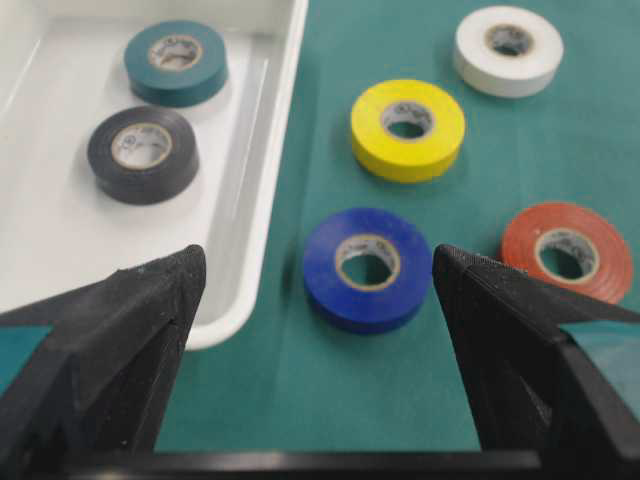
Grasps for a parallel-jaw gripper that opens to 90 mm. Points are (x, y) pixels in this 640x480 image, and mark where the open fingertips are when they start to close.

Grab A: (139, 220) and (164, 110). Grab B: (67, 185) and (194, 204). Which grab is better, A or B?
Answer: A

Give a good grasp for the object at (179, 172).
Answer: [[78, 182], [213, 143]]

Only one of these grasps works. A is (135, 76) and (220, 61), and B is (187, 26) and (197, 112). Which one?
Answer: B

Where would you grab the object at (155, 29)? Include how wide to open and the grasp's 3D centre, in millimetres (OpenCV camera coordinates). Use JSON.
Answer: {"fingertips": [[115, 80], [240, 58]], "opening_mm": 90, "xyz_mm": [-94, -119, 454]}

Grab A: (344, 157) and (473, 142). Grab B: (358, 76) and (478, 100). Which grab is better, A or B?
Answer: A

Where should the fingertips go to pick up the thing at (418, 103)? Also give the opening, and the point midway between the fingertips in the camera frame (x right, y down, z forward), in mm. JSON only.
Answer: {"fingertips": [[339, 121], [471, 148]], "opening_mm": 90, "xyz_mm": [63, -67, 427]}

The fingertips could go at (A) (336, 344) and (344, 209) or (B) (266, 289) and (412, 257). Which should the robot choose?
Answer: A

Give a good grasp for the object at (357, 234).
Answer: [[311, 228], [416, 330]]

